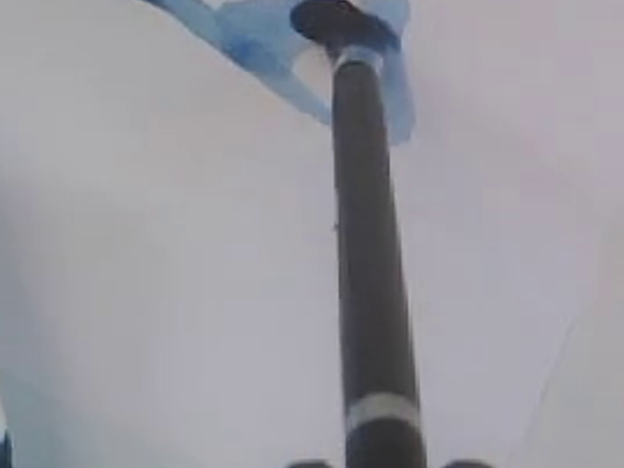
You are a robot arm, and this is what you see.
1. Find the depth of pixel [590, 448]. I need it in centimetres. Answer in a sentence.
From where the picture was taken, pixel [590, 448] is about 33.2 centimetres away.
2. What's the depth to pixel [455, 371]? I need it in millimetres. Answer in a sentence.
Pixel [455, 371] lies at roughly 338 millimetres from the camera.
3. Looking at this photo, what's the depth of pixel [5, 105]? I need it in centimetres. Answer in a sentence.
Along the camera's viewing axis, pixel [5, 105] is 36.0 centimetres out.
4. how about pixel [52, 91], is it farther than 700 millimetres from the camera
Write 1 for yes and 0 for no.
0
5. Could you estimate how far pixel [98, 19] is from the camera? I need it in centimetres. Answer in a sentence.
The z-distance from the camera to pixel [98, 19] is 36.8 centimetres.
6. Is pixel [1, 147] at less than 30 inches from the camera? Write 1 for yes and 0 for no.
1
